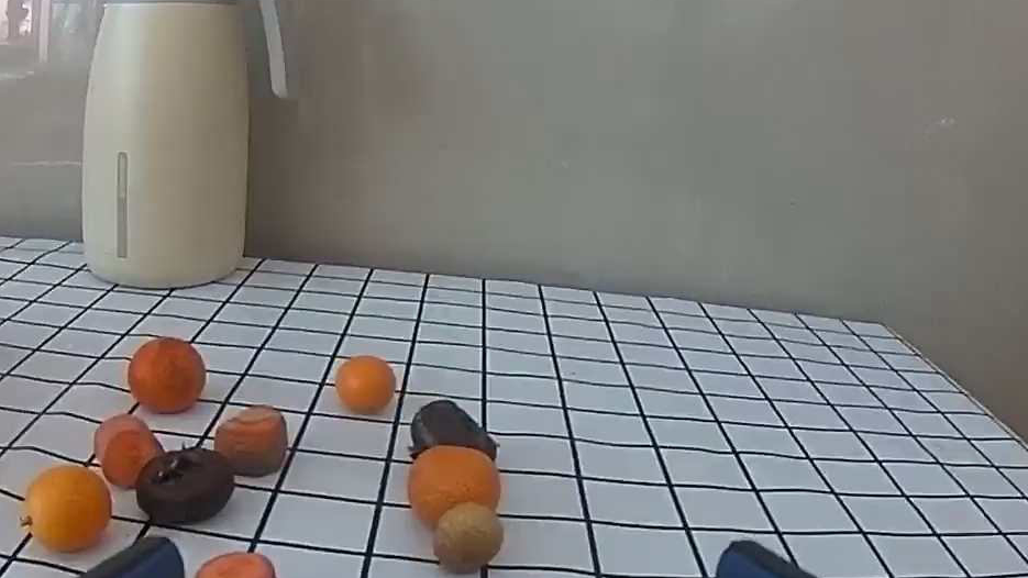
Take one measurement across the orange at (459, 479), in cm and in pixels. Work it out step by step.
True size: about 3.8 cm
Opposite edges: (407, 494), (497, 469)
Size in pixels = sqrt((497 - 407)^2 + (494 - 469)^2) = 93 px
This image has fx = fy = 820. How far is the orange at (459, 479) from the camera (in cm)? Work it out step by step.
Distance from the camera = focal length * true size / size in pixels = 820 * 3.8 / 93 = 33.5 cm
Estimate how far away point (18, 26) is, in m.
0.642
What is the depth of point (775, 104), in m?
0.645
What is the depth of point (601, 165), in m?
0.671
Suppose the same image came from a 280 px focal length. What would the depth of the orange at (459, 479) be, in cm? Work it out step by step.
Distance from the camera = focal length * true size / size in pixels = 280 * 3.8 / 93 = 11.4 cm
